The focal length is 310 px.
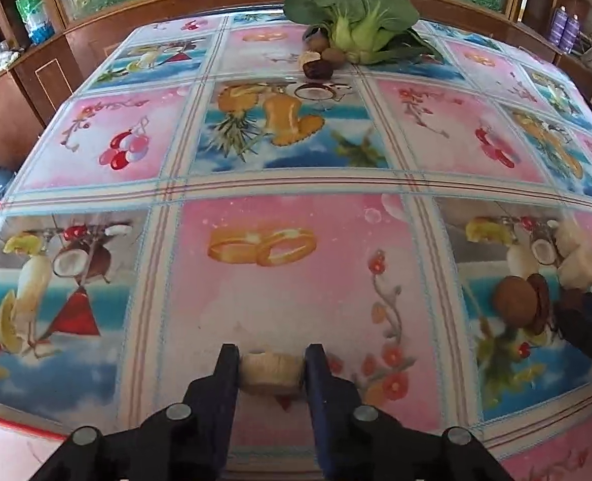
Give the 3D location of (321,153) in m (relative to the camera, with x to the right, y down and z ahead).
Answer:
(0.016, -0.053, 0.185)

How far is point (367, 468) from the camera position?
0.058m

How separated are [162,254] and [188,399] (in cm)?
8.4

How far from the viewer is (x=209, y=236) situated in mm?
150

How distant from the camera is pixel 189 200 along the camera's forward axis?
0.535 feet

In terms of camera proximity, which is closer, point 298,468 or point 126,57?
point 298,468

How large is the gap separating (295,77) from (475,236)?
0.622 feet

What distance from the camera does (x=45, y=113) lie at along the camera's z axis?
2.789 ft

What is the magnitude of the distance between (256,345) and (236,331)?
1.0 cm

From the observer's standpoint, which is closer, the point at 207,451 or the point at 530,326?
the point at 207,451

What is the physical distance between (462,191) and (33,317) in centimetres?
25.6

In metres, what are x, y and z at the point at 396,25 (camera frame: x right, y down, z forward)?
(0.096, -0.203, 0.230)

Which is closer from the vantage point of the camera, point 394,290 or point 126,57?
point 394,290

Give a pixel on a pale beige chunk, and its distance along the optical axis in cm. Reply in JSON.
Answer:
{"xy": [272, 372], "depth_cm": 10.1}

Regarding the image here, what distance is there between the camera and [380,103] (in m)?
0.223

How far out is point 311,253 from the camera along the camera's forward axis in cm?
14.6

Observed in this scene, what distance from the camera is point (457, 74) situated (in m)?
0.277

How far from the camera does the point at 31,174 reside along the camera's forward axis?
0.562 feet
